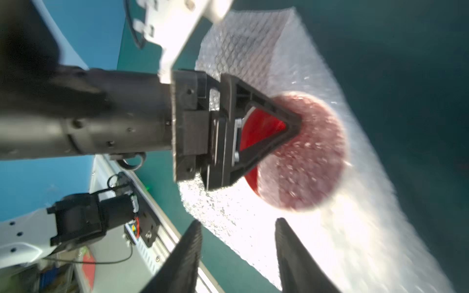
Centering the tool tip on the bubble wrap seen at (357, 235) calls for a sideways translation of 0.123 metres to the right.
The approach depth from the fingertips to the bubble wrap seen at (357, 235) is about 0.047 metres.
